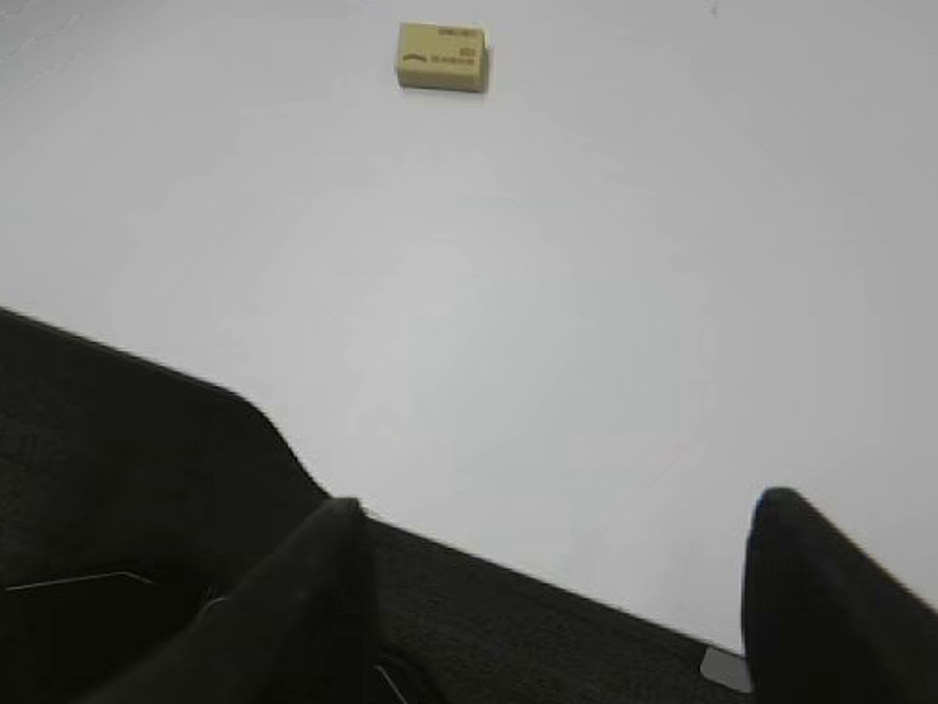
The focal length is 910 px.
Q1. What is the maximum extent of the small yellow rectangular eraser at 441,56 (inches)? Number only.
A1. 1.3

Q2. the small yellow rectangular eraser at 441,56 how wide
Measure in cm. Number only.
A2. 2.3

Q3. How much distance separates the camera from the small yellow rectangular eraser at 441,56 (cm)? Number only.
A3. 34.2

